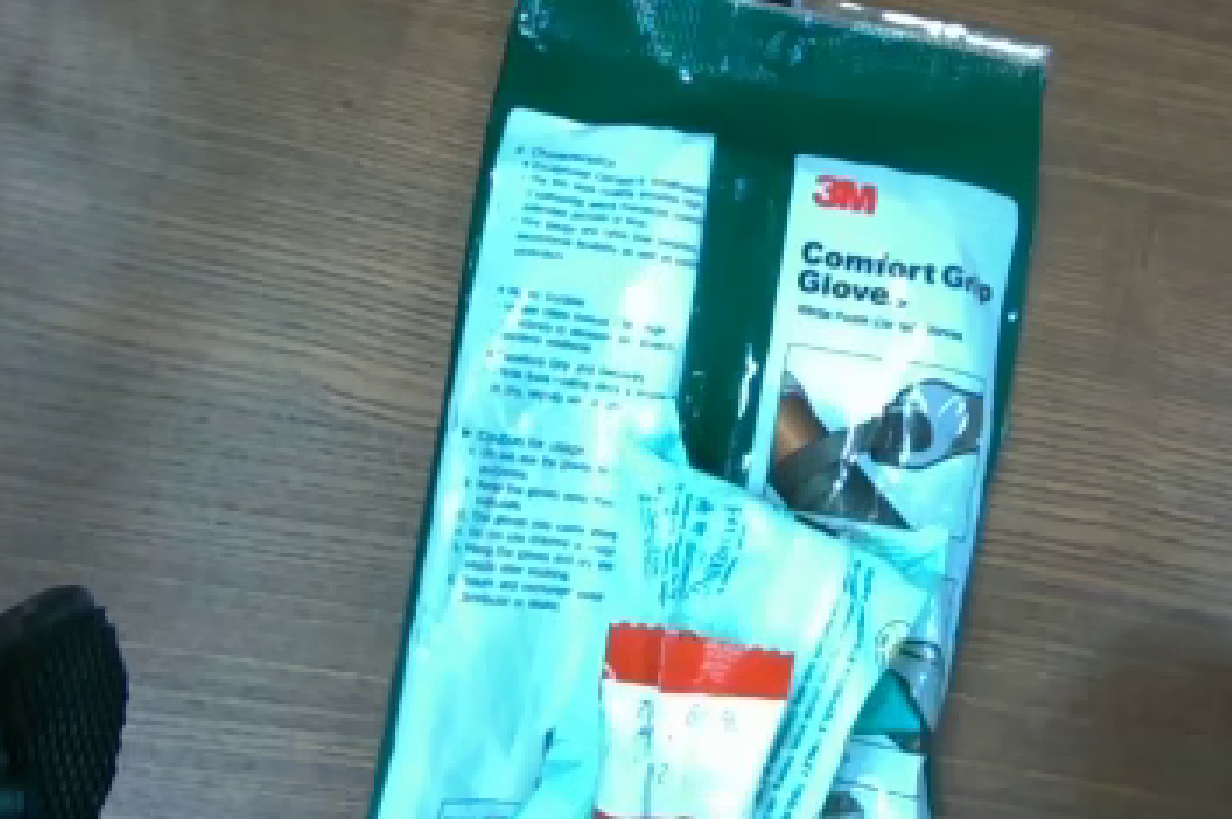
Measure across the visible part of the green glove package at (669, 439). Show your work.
Physical span ≈ 12.5 cm
Endpoints: (448, 402), (980, 492)
Apparent span = sqrt((980 - 448)^2 + (492 - 402)^2) = 540 px
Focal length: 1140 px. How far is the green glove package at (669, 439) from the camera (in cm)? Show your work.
Distance from the camera = focal length * physical span / apparent span = 1140 * 12.5 / 540 = 26.4 cm
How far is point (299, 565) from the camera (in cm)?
25.9
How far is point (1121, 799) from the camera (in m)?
0.276
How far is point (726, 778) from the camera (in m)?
0.200
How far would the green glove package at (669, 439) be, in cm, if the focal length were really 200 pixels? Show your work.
Distance from the camera = focal length * physical span / apparent span = 200 * 12.5 / 540 = 4.6 cm
